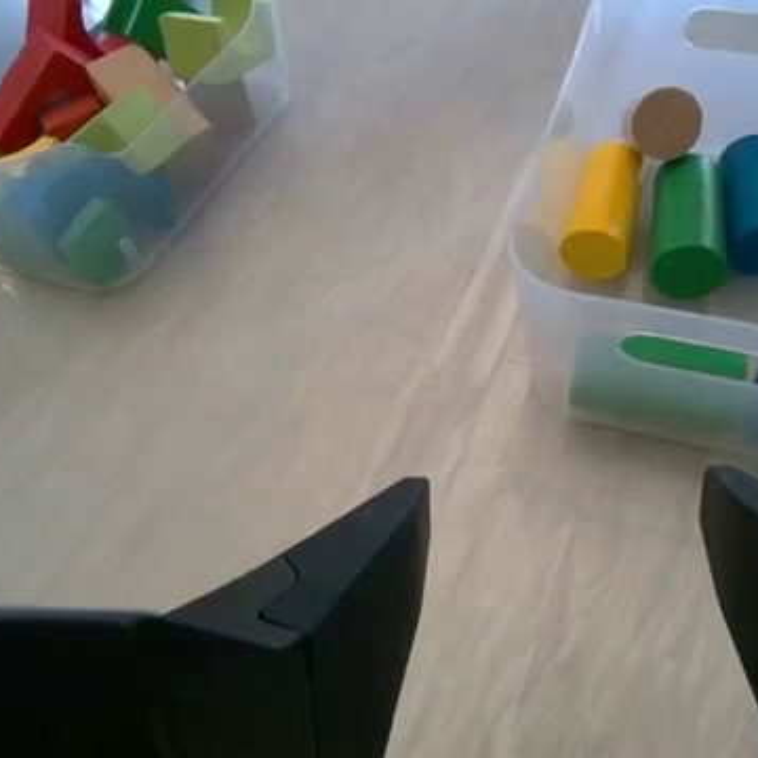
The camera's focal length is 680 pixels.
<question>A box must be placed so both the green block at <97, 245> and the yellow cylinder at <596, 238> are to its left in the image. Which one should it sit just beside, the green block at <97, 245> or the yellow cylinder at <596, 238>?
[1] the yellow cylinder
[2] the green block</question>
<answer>1</answer>
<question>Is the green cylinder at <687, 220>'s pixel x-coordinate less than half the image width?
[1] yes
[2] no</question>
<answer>2</answer>
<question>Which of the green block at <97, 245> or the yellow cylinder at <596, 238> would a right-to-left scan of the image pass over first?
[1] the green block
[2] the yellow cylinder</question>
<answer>2</answer>
